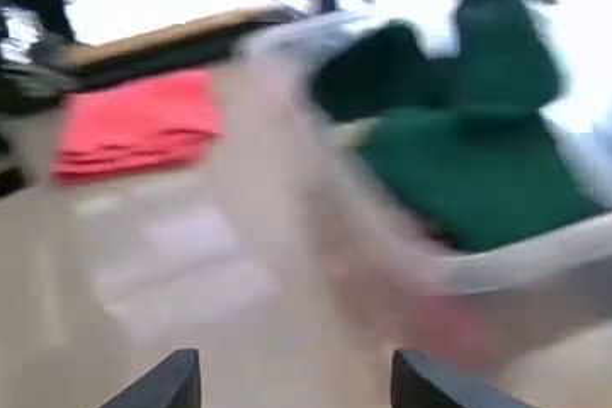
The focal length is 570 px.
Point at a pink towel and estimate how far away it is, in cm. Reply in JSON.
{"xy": [143, 124], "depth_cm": 57.8}
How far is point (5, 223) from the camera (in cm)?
51.4
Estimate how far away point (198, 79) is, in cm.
61.6
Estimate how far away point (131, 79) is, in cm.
68.3
